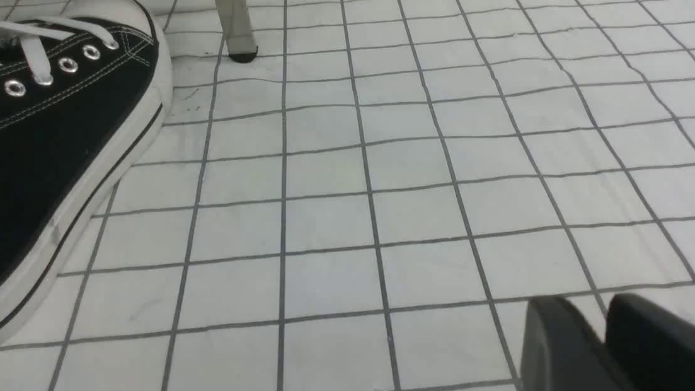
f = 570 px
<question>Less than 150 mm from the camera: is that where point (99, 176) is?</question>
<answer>nope</answer>
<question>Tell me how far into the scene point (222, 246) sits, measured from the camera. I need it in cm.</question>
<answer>Point (222, 246) sits about 31.6 cm away.</answer>
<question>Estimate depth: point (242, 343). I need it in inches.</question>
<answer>Approximately 10.6 in.</answer>
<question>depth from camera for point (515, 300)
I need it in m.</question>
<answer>The camera is 0.274 m from point (515, 300).</answer>
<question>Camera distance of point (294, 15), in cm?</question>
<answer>Close to 52.4 cm.</answer>
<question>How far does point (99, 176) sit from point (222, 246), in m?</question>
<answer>My estimate is 0.088 m.</answer>
